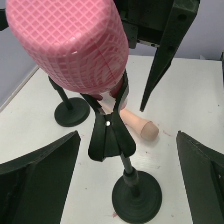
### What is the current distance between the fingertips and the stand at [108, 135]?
0.016 m

